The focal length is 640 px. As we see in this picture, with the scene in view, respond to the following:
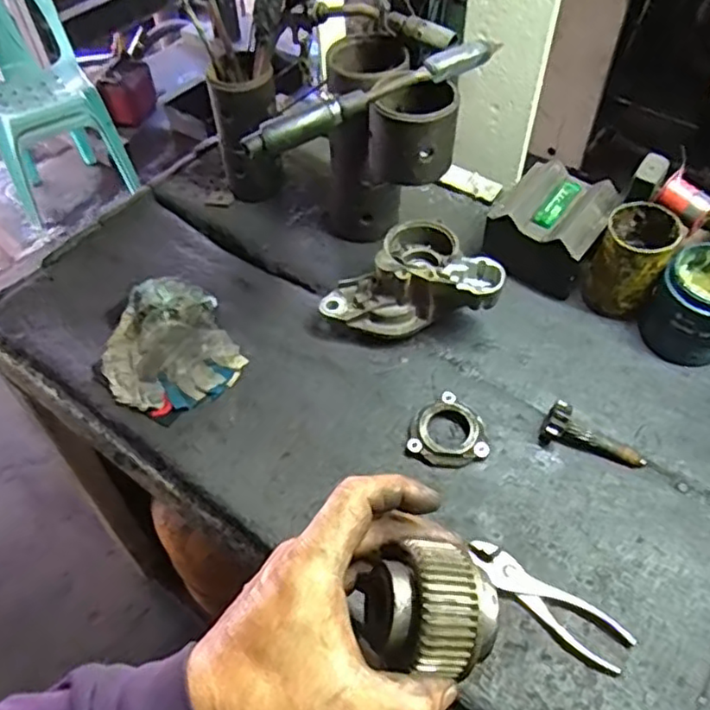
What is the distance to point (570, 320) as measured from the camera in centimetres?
74.4

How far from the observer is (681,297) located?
2.180ft

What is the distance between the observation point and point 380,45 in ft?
2.30

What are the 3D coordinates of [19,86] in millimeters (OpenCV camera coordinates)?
(-1193, -953, 2266)

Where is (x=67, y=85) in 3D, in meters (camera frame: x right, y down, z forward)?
(-1.016, -0.952, 2.255)

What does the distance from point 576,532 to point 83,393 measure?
53.9 cm

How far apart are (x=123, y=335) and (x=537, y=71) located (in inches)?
25.75

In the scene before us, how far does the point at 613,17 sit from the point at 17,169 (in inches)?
84.97

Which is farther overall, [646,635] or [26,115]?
[26,115]

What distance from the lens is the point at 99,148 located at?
258.4 cm

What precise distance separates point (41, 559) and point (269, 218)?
1034 millimetres

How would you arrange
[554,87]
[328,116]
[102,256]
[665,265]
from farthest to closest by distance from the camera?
1. [554,87]
2. [102,256]
3. [665,265]
4. [328,116]

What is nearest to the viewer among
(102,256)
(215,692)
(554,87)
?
(215,692)

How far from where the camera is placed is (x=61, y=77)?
2237mm

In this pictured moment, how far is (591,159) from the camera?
4.730 ft

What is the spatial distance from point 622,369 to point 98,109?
7.378 feet

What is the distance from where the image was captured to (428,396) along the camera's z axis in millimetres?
689

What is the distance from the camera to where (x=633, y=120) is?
2405mm

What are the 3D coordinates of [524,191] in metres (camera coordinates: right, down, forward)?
(0.200, -0.193, 0.752)

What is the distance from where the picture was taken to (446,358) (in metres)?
0.72

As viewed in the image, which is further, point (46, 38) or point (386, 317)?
point (46, 38)

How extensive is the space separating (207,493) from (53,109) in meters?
2.13

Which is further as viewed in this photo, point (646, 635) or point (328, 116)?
point (328, 116)
